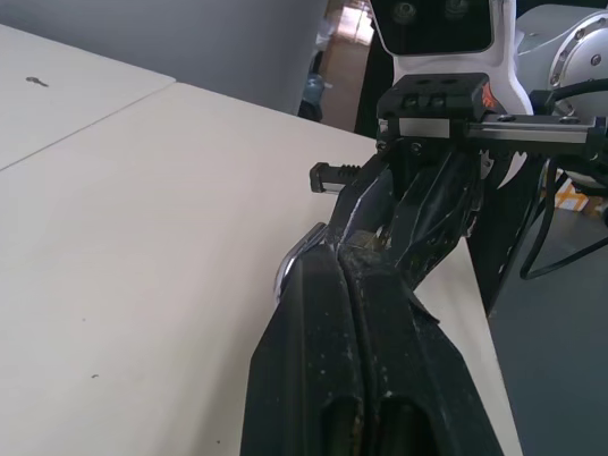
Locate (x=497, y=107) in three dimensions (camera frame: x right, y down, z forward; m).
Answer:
(0.074, -0.047, 0.171)

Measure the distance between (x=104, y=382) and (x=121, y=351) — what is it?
0.020 metres

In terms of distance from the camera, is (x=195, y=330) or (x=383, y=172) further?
(x=195, y=330)

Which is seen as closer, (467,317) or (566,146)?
(566,146)

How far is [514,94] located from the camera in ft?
0.575

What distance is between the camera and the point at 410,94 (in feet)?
0.534

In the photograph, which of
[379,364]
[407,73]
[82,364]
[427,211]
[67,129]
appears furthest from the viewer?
[67,129]

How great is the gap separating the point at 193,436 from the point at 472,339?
202mm

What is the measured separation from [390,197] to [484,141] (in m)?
0.037

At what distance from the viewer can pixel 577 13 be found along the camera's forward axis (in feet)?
0.756

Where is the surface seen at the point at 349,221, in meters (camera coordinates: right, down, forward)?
(0.014, -0.002, 0.140)

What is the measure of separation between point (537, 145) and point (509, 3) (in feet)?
0.166

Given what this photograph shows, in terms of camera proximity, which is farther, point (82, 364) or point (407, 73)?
point (82, 364)

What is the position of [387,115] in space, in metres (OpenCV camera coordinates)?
(0.030, -0.041, 0.163)

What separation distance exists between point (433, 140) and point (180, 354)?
17.4cm

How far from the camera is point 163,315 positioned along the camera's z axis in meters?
0.262

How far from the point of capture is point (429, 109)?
0.154m

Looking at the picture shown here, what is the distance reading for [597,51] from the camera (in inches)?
9.16

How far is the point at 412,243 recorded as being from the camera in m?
0.130

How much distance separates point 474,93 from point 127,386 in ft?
0.668

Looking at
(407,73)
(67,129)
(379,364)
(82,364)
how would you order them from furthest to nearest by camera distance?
(67,129), (82,364), (407,73), (379,364)

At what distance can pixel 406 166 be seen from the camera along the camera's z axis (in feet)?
0.556

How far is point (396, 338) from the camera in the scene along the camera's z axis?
0.065 m
